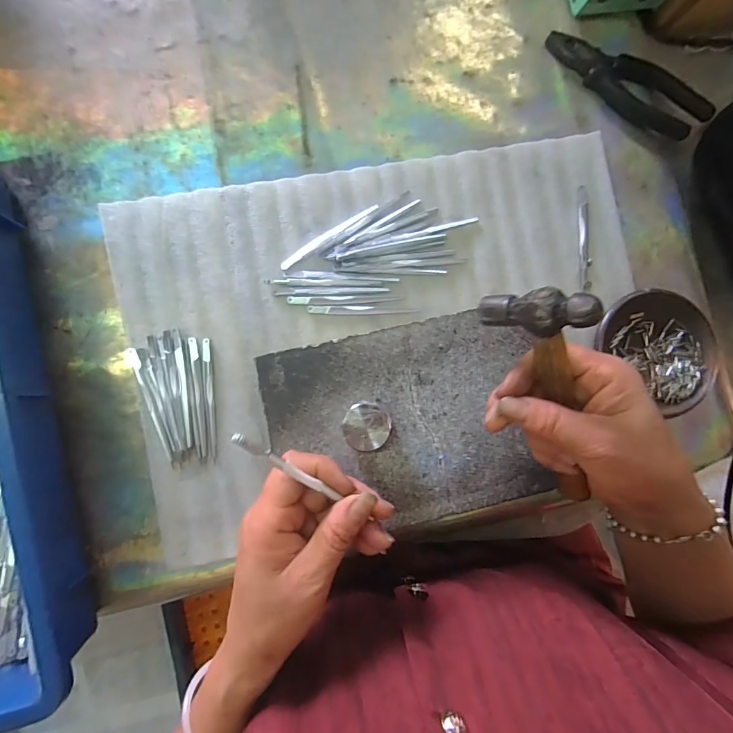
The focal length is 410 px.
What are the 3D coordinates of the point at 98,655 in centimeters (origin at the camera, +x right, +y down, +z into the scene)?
(-40.0, 43.2, 60.8)

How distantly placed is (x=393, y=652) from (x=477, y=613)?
57mm

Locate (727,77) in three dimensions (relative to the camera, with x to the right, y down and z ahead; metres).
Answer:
(0.379, -0.303, 0.424)

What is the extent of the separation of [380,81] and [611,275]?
28.7 centimetres

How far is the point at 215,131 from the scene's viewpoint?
0.37 m

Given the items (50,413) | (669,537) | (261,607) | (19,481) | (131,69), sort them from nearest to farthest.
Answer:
(261,607) < (669,537) < (19,481) < (50,413) < (131,69)

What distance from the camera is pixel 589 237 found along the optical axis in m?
0.38

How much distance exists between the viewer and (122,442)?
353 mm

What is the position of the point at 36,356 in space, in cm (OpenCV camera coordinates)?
(-26.8, -0.8, 33.0)

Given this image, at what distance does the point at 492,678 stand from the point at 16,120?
22.03 inches

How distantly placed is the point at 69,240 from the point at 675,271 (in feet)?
1.85

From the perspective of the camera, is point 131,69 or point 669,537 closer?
point 669,537

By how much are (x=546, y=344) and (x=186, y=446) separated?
0.966 feet

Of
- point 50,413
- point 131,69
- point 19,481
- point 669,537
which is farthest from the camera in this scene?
point 131,69

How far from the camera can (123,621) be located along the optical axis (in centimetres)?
61.3

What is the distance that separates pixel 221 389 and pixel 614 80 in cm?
47.0

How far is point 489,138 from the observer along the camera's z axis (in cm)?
38.8

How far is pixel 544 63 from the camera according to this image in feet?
1.30

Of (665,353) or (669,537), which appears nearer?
(669,537)

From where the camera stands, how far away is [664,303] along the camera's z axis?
1.240 feet

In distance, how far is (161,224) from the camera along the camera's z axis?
0.36m

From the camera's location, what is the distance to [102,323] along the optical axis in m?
0.36

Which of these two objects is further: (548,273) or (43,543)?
(548,273)
